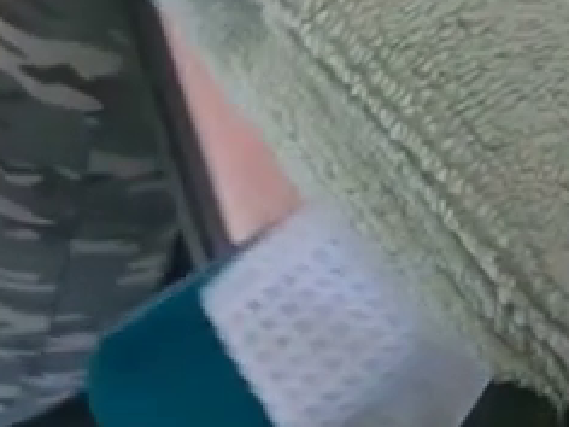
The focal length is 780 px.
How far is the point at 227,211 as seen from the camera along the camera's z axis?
32.2 centimetres

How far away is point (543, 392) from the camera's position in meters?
0.087

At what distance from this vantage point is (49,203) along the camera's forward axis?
0.505 metres

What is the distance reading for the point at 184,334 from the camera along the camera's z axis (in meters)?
0.275

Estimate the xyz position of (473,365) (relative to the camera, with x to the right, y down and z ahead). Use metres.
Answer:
(0.025, 0.020, 0.100)

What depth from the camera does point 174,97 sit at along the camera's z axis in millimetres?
335

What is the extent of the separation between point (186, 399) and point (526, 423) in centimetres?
21.3

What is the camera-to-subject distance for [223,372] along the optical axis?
28.6 centimetres

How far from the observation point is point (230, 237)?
32.2 cm

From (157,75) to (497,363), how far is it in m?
0.264

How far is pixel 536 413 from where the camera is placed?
7.9cm

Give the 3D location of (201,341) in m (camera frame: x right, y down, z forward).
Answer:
(-0.027, 0.044, 0.280)

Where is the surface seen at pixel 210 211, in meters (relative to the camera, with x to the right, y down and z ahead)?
(-0.027, -0.001, 0.327)

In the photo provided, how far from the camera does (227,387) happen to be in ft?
0.940
